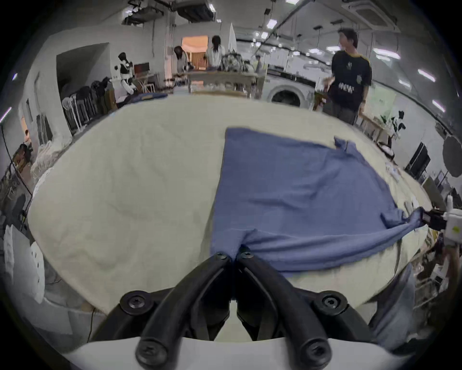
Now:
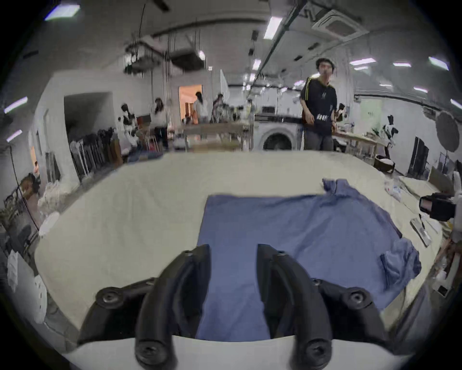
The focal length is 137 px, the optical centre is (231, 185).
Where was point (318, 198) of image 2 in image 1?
[330, 151]
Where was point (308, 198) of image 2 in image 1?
[322, 148]
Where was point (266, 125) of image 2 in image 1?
[278, 80]
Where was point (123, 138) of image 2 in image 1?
[118, 87]
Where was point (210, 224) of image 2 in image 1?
[233, 152]
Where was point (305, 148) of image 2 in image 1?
[315, 110]
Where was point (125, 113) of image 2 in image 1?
[123, 61]
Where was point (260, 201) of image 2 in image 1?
[279, 139]
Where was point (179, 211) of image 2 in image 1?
[197, 139]
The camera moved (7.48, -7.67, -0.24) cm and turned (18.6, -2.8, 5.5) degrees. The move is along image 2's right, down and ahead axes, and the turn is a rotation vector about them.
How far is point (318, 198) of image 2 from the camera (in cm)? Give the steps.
Same point in image 1: (330, 151)
Lens distortion: too large to triangulate
Depth by eye ≈ 41.8 cm
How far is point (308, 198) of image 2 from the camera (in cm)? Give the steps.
Same point in image 1: (322, 148)
Lens distortion: too large to triangulate
Depth by eye ≈ 42.5 cm
